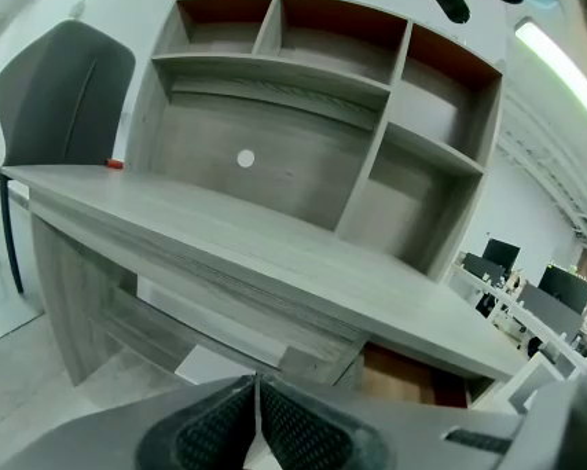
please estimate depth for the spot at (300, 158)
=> around 55.6cm
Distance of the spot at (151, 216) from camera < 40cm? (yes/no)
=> yes
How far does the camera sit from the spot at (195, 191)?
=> around 43.1cm
